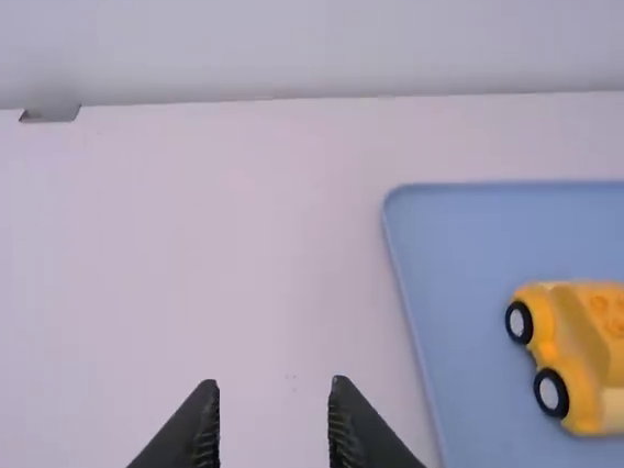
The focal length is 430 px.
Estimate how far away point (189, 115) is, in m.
0.493
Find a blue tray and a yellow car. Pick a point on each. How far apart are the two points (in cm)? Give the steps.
Blue tray: pixel (466, 243), depth ≈ 35.8 cm
Yellow car: pixel (569, 323), depth ≈ 25.6 cm
Gap in the image plane ≈ 5.1 cm
Depth gap = 35.8 − 25.6 = 10.2 cm
Total distance = √(gap in the image plane² + depth gap²) = √(5.1² + 10.2²) = 11.4 cm
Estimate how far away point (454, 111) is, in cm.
49.4
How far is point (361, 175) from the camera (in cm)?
42.0
